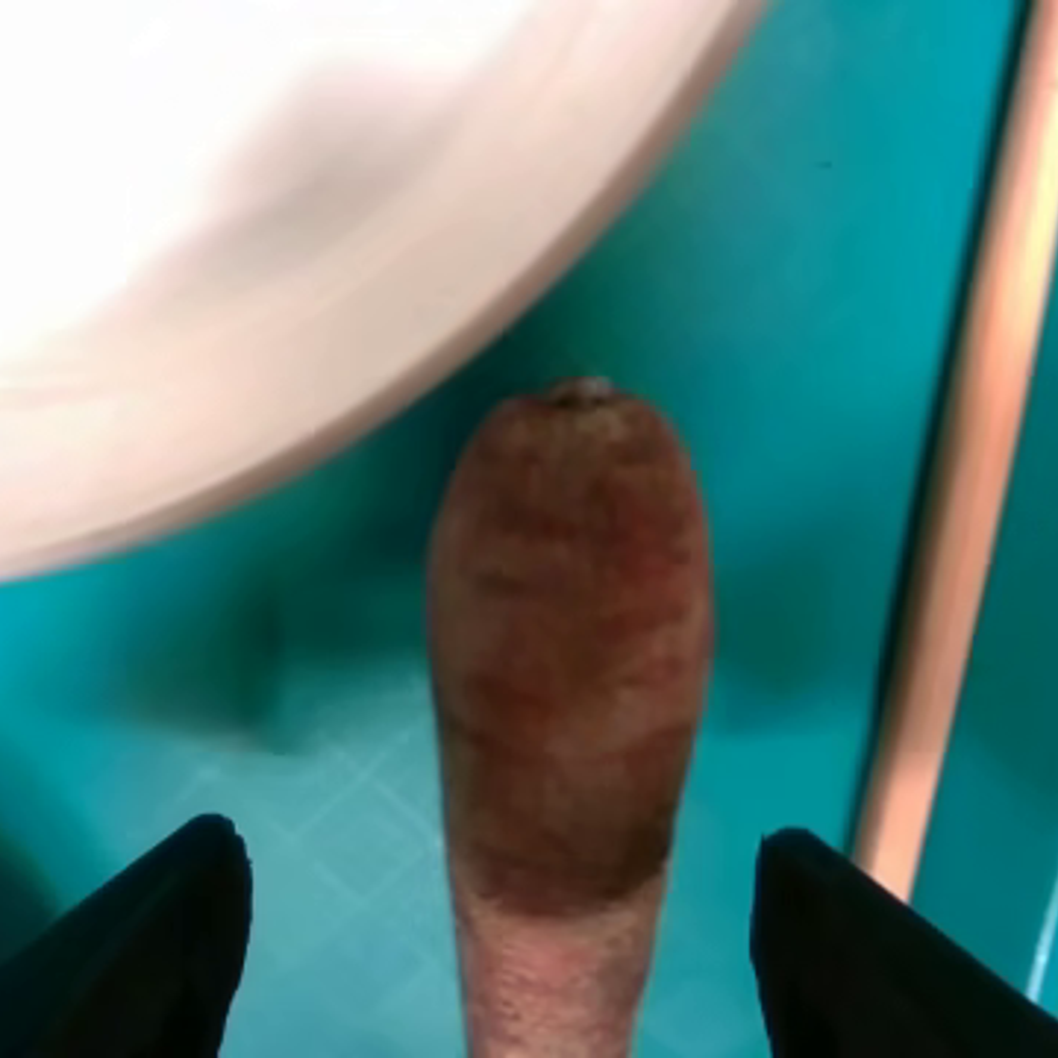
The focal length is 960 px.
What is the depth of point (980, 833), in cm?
10.8
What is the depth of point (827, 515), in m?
0.103
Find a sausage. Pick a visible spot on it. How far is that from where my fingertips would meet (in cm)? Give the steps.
Where the fingertips would meet: pixel (494, 869), depth ≈ 9.5 cm
Sausage: pixel (571, 548), depth ≈ 7.8 cm
Forward = object depth - fingertip depth = 7.8 - 9.5 = -1.7 cm
Right of the fingertips ≈ 0.6 cm
Down from the fingertips ≈ -3.2 cm
Distance = √(forward² + right² + down²) = √((-1.7)² + 0.6² + (-3.2)²) = 3.7 cm
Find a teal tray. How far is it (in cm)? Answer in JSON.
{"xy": [10, 724], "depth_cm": 10.8}
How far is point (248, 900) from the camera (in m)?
0.099
